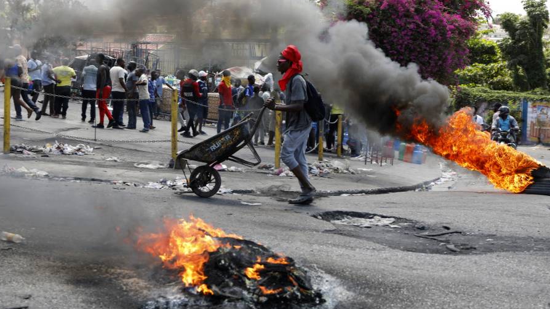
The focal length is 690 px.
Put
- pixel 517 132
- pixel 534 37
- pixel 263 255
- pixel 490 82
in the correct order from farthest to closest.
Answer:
pixel 490 82, pixel 534 37, pixel 517 132, pixel 263 255

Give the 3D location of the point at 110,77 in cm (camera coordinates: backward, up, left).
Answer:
(-1523, 171, 362)

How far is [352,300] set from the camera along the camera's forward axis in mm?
4785

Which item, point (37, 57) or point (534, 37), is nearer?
point (37, 57)

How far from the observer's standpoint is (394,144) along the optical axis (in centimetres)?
1527

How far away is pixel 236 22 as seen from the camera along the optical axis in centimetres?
782

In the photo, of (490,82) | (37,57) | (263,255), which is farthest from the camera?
(490,82)

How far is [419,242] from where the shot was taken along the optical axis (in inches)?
267

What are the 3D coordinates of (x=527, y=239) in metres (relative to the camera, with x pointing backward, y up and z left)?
(-6.97, -0.86, -2.55)

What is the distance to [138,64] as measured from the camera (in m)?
11.2

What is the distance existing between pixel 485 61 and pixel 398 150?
1502 inches

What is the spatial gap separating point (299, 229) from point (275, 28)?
2.94 m

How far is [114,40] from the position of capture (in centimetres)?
746

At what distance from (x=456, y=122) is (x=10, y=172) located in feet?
22.6

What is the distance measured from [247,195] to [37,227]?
3.54 m

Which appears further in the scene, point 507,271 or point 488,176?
point 488,176

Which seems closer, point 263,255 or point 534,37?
point 263,255

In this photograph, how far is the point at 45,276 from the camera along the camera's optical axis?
4.98 m

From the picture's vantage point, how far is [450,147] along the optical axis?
11452 millimetres

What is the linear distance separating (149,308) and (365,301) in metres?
1.48

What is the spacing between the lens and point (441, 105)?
11067 mm

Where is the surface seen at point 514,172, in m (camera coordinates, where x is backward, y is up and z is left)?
(-10.98, -0.29, -3.80)

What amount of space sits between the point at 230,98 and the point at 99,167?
261 inches
